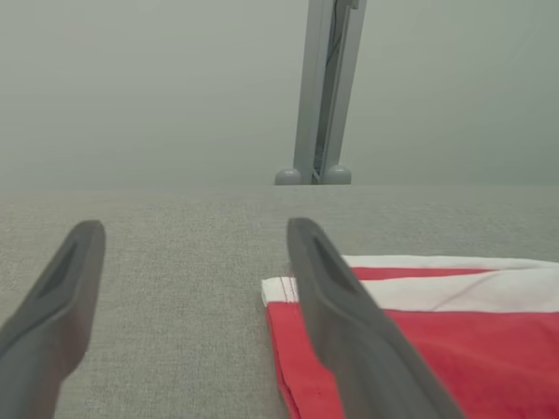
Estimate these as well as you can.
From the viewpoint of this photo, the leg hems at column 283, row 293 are 25.7 cm away.
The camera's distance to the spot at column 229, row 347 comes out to 24.0 cm.
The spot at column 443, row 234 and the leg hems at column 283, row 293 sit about 15.3 cm from each other.
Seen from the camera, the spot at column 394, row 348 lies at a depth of 7.3 cm.
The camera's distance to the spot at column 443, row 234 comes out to 35.3 cm.
